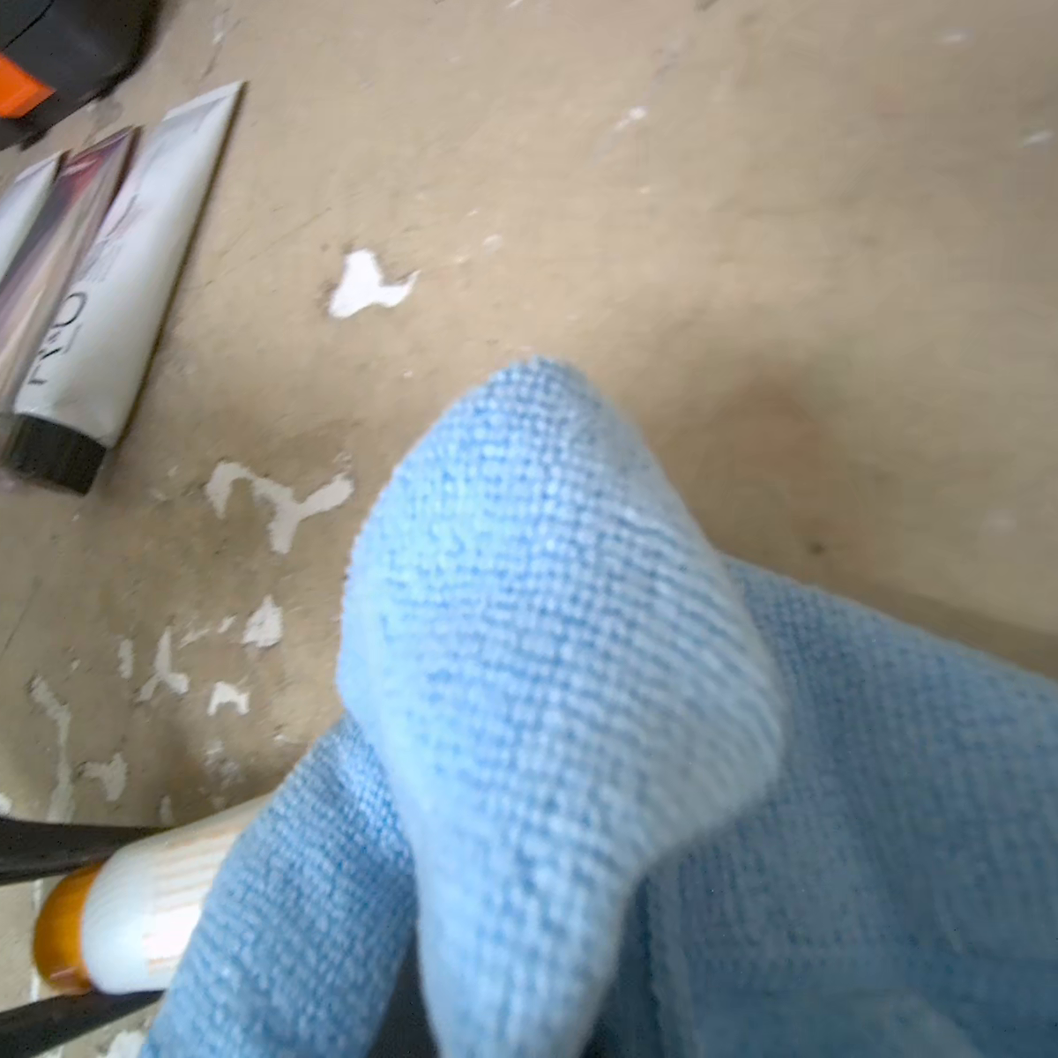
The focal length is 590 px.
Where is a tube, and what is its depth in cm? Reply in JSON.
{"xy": [95, 350], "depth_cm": 20.4}
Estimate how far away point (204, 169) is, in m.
0.22
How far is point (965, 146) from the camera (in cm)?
10.9
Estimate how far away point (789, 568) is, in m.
0.11
